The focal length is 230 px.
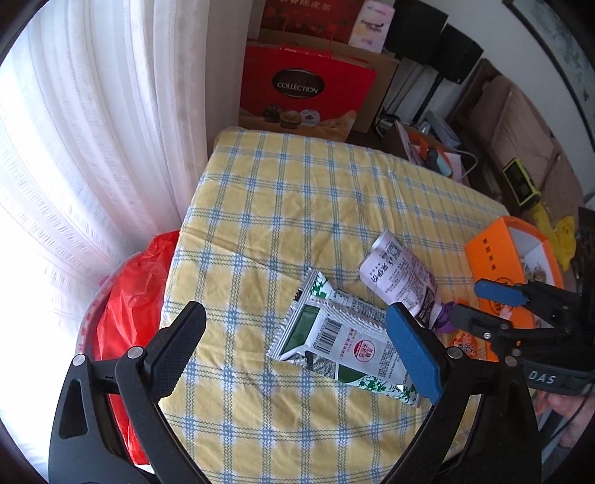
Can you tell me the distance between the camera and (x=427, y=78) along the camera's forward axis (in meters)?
0.684

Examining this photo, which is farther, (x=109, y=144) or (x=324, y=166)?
(x=324, y=166)

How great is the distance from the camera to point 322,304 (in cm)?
16.7

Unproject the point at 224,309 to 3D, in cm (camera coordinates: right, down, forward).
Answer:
(-5.4, 5.3, 16.4)

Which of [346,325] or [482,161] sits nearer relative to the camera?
[346,325]

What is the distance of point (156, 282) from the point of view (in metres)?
0.245

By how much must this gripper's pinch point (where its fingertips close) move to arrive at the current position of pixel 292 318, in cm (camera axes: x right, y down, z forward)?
(-0.2, 2.3, 3.3)

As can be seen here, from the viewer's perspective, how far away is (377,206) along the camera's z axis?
24.7 cm

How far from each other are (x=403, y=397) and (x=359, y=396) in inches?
1.52

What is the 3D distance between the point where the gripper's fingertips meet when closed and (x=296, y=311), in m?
0.040

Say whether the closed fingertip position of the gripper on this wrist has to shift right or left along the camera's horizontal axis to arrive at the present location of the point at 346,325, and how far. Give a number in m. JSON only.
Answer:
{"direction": "right", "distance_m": 0.038}

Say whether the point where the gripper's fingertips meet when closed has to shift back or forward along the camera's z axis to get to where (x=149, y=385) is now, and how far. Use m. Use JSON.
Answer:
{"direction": "back", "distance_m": 0.078}

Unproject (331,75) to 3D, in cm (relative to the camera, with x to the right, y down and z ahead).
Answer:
(7.9, -35.8, 40.0)

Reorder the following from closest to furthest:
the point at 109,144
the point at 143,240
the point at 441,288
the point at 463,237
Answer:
the point at 109,144 < the point at 441,288 < the point at 463,237 < the point at 143,240

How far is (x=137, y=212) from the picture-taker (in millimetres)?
271

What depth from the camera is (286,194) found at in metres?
0.232

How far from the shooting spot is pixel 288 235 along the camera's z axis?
0.206m

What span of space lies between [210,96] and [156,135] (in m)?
0.112

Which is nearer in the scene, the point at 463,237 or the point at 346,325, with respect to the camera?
the point at 346,325

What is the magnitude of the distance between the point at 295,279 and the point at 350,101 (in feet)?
1.545

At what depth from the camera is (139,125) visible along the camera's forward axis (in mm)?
172

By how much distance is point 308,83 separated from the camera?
420 mm

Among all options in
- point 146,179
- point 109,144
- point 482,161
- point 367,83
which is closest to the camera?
point 109,144

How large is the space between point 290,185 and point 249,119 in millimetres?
371

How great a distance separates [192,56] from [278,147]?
15.3cm

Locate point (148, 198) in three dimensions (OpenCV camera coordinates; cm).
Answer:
(-19.9, -5.7, 26.2)

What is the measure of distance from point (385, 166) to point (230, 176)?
199 mm
